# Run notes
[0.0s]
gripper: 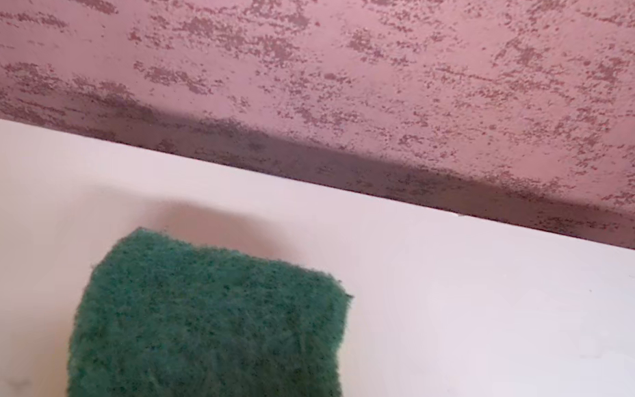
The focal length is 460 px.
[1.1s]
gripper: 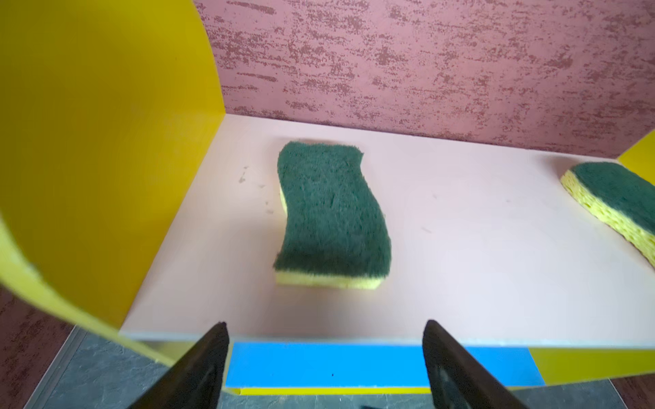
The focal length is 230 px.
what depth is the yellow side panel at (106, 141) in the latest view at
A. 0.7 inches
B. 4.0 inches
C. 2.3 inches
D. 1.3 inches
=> B.
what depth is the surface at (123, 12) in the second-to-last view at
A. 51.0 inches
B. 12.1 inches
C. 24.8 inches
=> B.
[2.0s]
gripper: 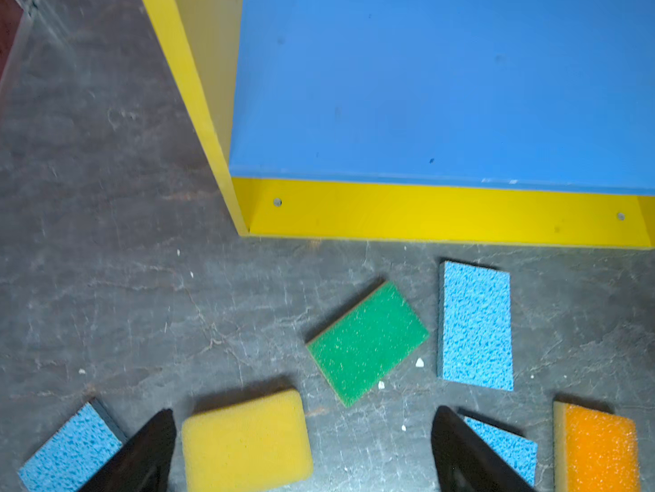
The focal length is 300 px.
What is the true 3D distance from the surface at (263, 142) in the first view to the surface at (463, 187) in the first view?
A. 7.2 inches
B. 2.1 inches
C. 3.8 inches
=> A.
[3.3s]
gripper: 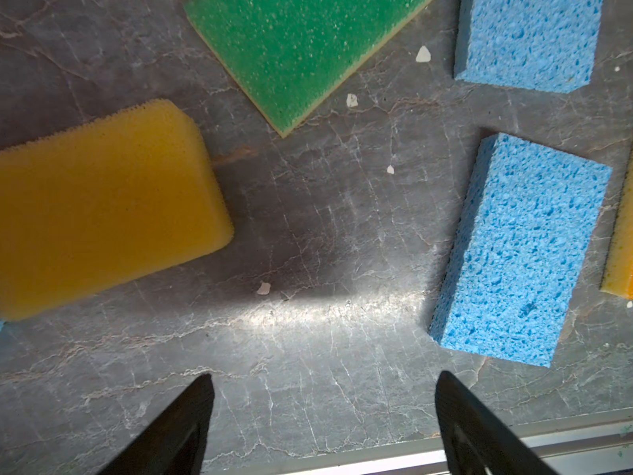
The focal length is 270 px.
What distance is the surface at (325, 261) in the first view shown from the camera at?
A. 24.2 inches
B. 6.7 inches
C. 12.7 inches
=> B.
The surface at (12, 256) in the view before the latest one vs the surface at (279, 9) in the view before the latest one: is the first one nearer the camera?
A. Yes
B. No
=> B.
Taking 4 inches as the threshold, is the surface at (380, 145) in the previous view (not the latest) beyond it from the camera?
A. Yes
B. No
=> A.
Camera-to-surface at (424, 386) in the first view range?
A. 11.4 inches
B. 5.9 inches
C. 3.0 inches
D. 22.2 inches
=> B.
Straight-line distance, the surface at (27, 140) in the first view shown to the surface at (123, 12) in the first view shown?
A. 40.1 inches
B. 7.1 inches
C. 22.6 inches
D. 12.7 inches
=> B.
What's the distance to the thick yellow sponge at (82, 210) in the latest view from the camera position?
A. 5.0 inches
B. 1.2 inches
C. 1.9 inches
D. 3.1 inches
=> A.
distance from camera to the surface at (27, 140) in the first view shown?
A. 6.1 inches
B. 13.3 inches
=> A.
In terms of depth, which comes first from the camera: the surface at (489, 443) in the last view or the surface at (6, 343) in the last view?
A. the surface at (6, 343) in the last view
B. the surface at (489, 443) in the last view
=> B.
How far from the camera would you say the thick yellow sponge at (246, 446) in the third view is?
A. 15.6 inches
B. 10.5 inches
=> B.
